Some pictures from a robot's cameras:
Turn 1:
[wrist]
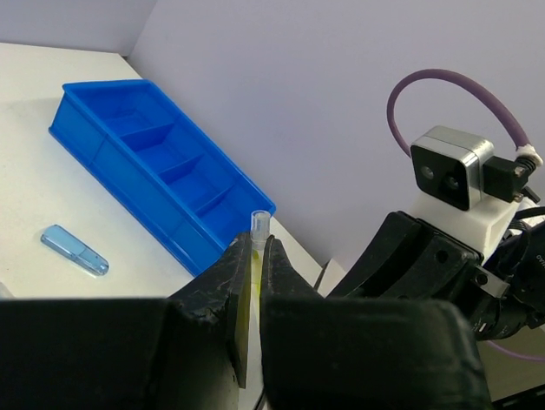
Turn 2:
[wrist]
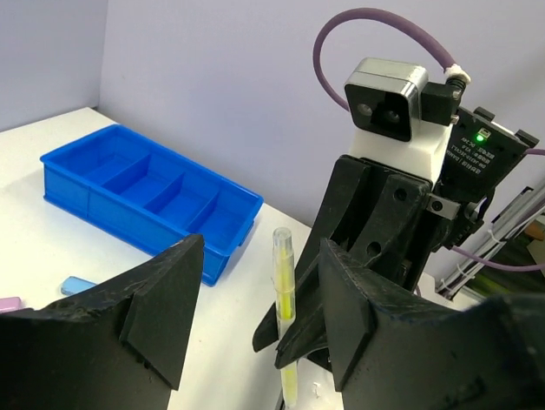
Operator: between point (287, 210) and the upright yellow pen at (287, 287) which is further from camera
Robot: Point (287, 210)
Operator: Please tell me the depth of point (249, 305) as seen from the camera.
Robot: About 0.577 m
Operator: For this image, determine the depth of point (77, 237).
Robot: About 0.551 m
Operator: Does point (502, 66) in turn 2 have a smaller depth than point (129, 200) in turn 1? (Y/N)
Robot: N
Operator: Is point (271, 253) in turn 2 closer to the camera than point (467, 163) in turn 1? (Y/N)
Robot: N
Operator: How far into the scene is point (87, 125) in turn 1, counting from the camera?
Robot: About 0.481 m
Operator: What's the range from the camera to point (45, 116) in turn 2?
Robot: About 0.764 m
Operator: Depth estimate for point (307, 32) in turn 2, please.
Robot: About 0.675 m
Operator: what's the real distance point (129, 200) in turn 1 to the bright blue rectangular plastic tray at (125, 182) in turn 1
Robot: About 0.029 m
